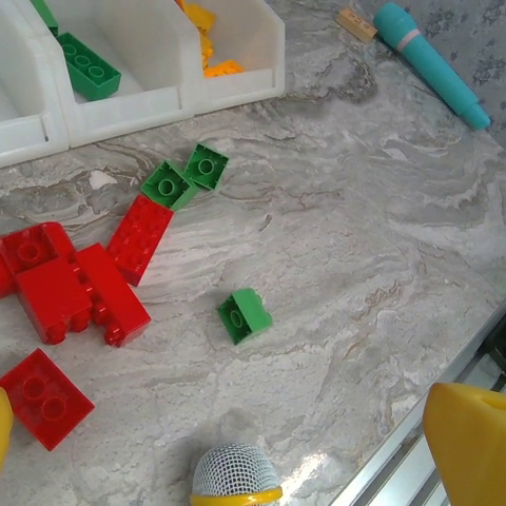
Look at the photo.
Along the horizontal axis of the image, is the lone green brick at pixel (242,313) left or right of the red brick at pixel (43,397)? Right.
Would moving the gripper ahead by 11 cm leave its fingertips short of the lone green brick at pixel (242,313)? Yes.
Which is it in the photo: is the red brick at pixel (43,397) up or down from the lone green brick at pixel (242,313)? Down.
